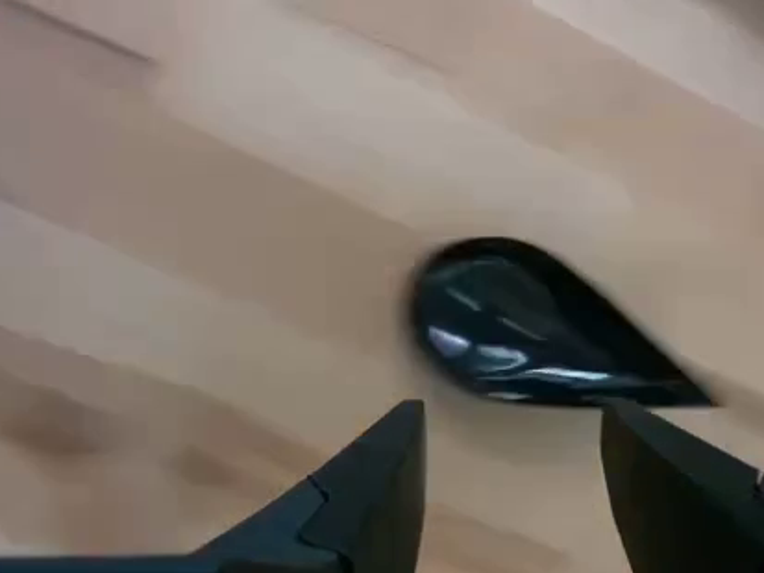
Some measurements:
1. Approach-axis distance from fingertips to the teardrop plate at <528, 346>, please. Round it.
roughly 7 cm
